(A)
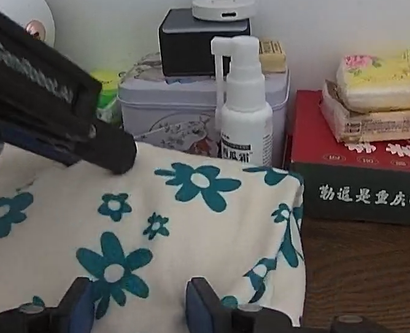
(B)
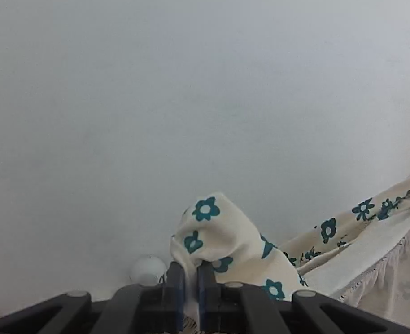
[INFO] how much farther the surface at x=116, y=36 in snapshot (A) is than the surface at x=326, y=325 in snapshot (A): 14.5 cm
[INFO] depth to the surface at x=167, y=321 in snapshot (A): 13.7 cm
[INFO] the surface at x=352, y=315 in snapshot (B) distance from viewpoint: 7.7 cm
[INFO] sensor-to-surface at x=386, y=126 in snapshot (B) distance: 86.8 cm
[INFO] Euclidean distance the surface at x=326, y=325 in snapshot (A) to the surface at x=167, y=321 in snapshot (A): 8.4 cm
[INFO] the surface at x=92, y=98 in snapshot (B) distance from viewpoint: 66.5 cm
